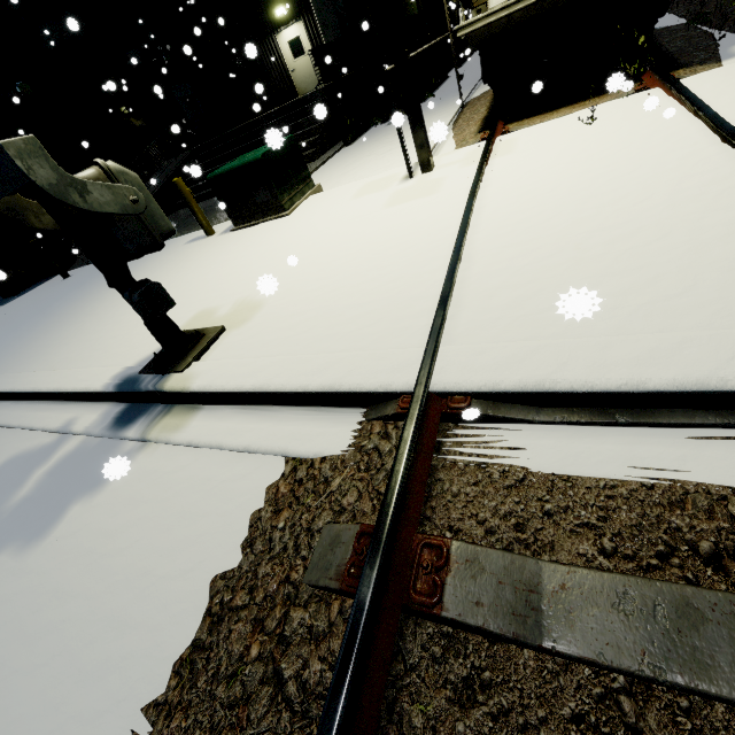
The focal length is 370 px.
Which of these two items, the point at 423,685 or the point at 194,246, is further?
the point at 194,246

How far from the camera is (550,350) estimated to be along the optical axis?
200 centimetres

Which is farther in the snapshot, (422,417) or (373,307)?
(373,307)

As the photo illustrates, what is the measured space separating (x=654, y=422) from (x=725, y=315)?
68cm

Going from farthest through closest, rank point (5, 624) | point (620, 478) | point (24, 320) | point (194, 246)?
point (24, 320) → point (194, 246) → point (5, 624) → point (620, 478)

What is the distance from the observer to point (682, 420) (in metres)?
1.68

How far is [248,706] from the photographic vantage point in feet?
4.86

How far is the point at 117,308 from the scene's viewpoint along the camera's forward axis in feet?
20.3

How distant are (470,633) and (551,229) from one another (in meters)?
2.93

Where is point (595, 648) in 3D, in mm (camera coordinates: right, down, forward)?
(765, 942, 1233)

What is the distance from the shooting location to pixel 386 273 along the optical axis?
3514mm

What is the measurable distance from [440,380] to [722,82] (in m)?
5.13

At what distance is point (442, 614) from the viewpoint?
140cm

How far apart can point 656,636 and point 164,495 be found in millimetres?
2873

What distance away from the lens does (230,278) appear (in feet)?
16.9

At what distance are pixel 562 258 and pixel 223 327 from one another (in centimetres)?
316

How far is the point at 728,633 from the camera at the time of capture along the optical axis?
115cm

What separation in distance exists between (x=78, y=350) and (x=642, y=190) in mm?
6769

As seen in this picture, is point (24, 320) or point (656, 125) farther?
point (24, 320)

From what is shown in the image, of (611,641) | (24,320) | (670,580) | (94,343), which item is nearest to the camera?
(611,641)

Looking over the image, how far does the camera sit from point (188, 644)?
1.83m

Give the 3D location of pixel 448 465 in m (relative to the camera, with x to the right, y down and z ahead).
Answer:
(0.43, 0.53, 1.97)

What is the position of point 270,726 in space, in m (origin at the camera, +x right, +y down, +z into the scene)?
(-0.37, 1.37, 1.40)
